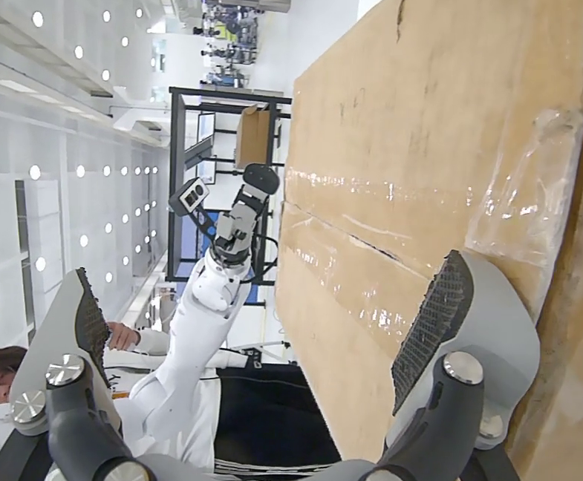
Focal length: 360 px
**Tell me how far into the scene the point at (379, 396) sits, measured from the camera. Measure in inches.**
6.4 in.

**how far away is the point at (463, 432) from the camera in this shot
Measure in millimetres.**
66 mm.

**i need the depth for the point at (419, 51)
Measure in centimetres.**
13.3 cm.

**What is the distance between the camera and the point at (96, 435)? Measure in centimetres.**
6.4 cm.

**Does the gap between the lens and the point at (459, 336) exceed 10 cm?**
No.

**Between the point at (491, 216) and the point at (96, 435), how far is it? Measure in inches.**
4.1 in.

